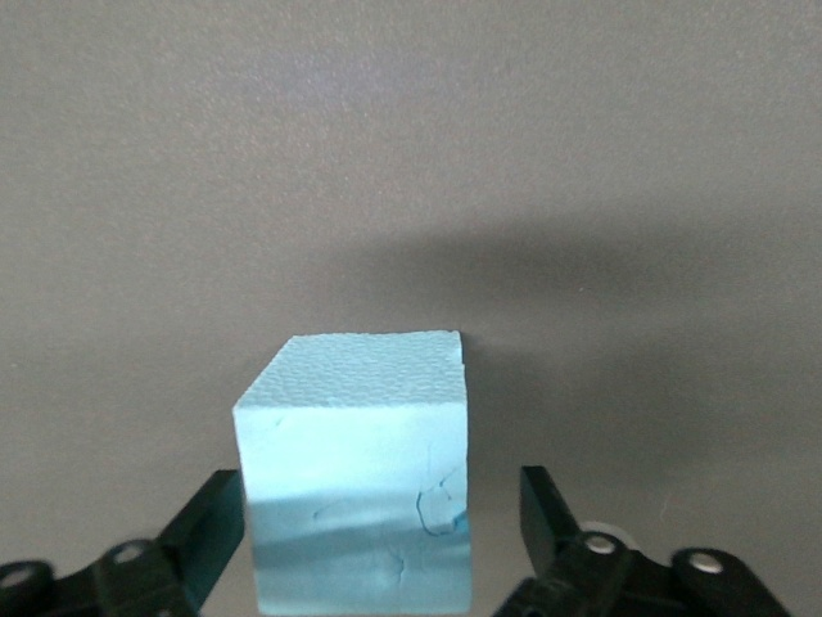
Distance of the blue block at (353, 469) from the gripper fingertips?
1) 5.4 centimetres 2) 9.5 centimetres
1
